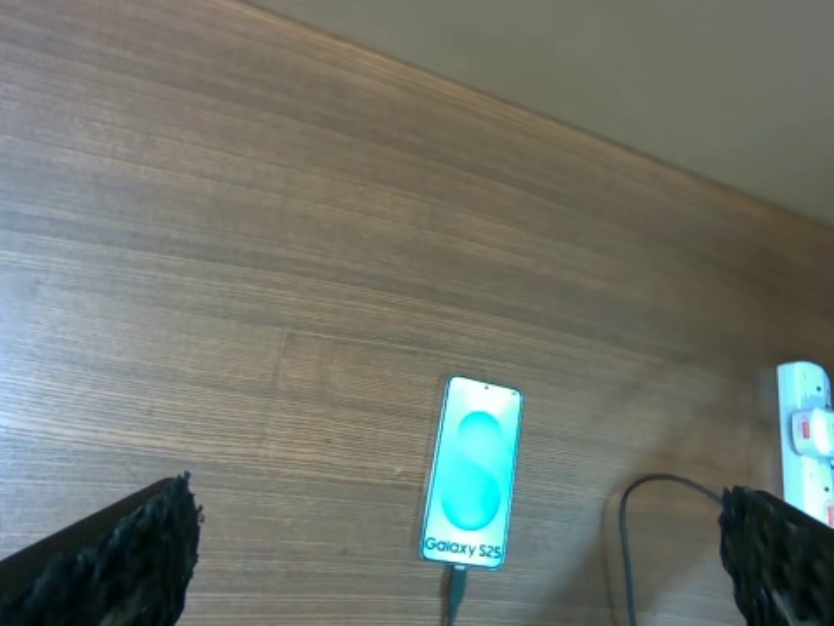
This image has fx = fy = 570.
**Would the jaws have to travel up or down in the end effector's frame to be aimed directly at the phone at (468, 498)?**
Down.

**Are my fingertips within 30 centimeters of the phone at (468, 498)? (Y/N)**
N.

